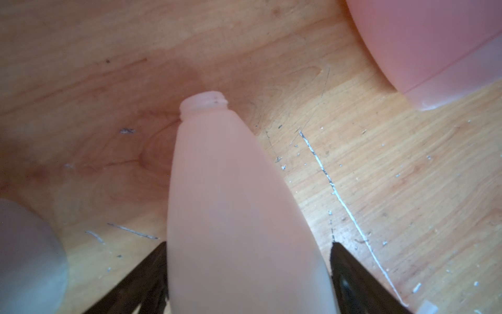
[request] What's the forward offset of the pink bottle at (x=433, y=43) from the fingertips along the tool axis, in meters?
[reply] 0.05
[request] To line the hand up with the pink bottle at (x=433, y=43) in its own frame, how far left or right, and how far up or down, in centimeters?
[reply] 10 to the right; 9 up
